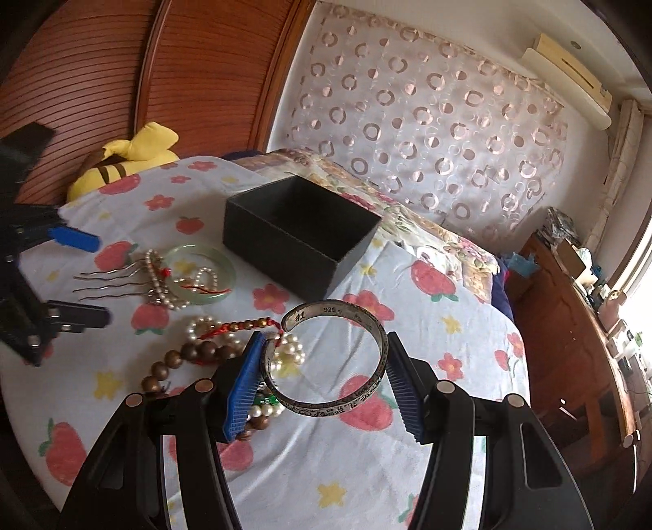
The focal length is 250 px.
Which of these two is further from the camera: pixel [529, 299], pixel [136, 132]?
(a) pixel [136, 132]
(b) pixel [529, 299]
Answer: b
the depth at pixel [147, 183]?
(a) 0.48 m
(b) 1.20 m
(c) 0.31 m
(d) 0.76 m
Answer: c
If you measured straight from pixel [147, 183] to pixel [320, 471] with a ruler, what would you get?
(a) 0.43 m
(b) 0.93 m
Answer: a
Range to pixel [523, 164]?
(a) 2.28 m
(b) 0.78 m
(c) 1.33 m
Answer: c
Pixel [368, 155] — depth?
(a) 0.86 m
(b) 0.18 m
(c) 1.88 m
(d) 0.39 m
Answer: c
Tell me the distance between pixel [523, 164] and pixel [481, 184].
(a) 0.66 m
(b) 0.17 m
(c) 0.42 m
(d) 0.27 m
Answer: c
